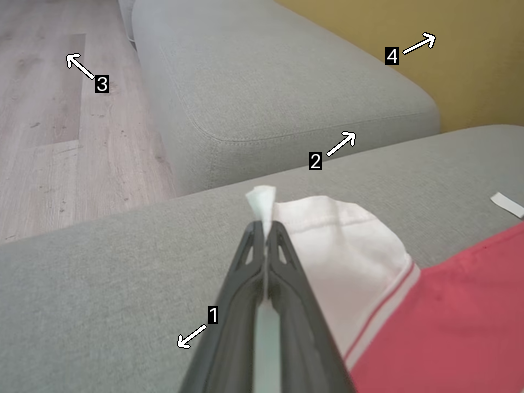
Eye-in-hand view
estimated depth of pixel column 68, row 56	139 cm
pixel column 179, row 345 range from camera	16 cm
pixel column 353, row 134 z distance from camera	48 cm
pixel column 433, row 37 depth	60 cm
